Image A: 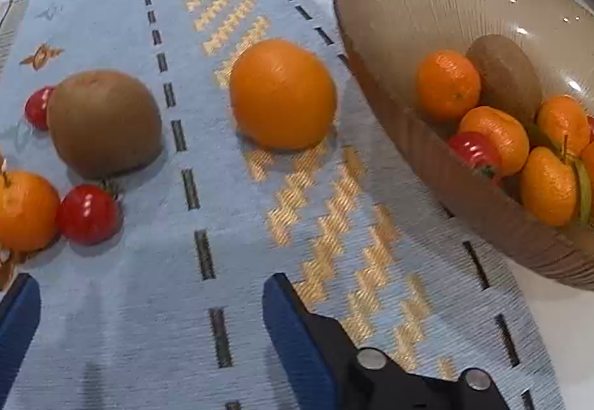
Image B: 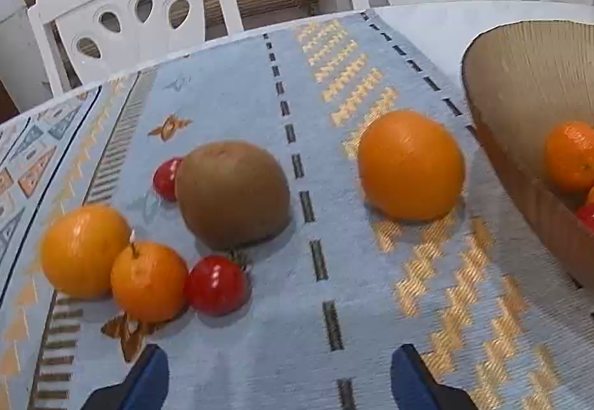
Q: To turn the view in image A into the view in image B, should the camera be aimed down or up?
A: up
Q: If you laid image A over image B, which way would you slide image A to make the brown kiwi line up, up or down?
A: down
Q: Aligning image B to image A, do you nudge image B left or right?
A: left
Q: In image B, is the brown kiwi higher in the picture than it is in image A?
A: no
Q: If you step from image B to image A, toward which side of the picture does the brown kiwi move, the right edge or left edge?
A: left edge
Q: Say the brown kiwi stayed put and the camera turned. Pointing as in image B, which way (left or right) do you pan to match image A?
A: right
